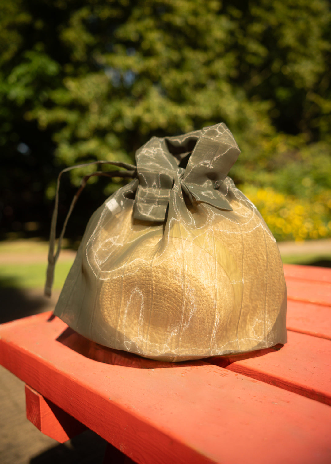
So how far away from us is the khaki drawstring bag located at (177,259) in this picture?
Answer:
46.9 centimeters
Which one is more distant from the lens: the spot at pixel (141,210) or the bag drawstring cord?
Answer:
the bag drawstring cord
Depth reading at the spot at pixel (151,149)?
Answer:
55.4 centimeters
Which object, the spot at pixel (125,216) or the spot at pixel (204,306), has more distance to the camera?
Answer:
the spot at pixel (125,216)
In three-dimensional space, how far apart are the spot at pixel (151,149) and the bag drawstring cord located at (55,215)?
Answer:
16.5 centimeters
